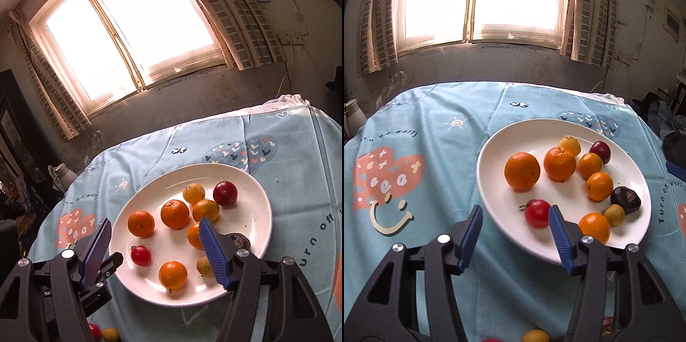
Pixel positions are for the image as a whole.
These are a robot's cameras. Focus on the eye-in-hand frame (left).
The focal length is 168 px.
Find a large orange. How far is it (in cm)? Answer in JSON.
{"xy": [141, 223], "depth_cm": 27.0}
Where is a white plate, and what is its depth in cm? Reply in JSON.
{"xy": [262, 196], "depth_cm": 20.2}
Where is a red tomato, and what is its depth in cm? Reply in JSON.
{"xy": [141, 255], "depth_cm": 22.4}
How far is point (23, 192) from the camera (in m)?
1.507
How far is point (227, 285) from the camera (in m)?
0.061
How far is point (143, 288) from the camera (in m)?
0.185
